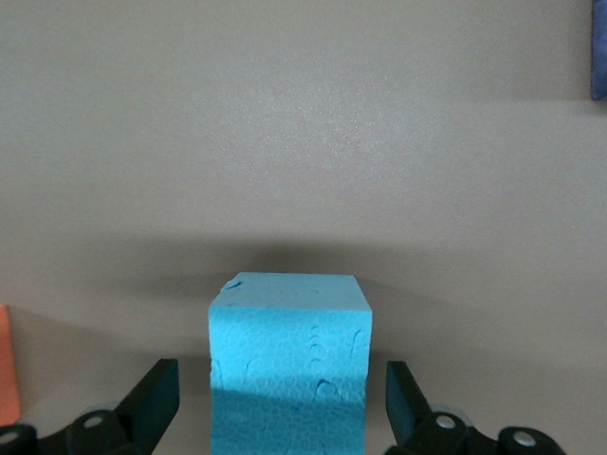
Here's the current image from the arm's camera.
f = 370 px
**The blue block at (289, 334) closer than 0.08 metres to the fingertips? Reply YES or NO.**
YES

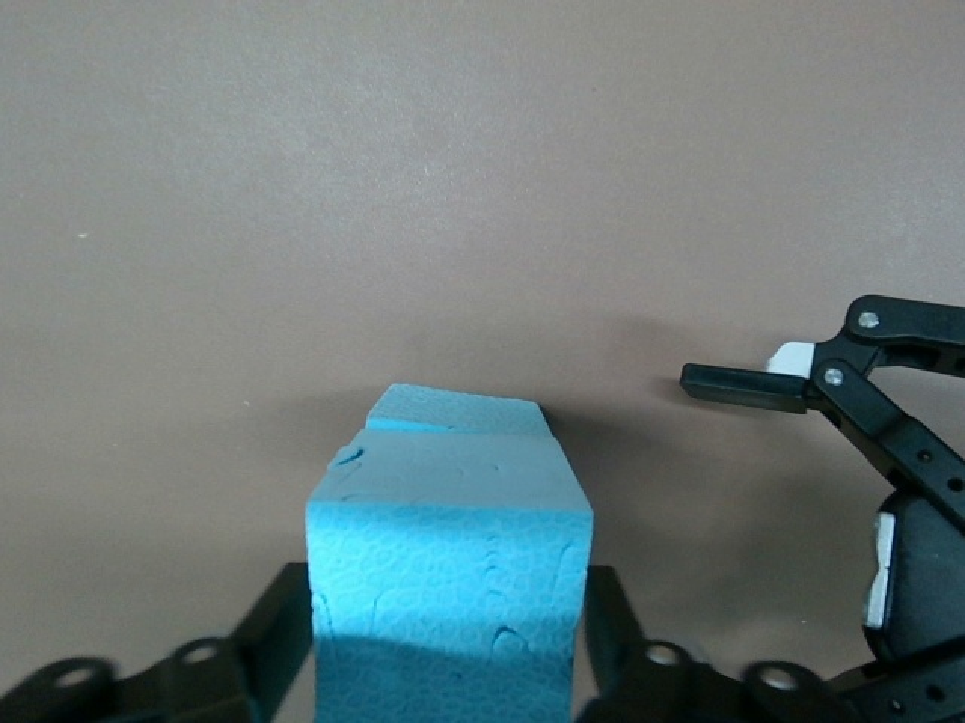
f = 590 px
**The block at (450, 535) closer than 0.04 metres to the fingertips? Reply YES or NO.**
NO

